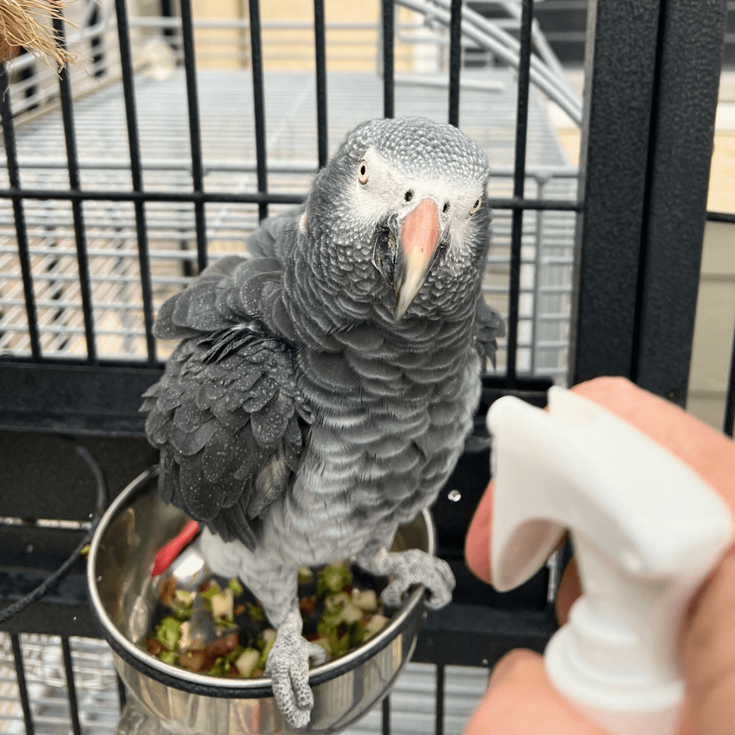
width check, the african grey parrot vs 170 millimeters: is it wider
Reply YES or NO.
NO.

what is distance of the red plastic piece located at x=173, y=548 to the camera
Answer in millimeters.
480 millimeters.

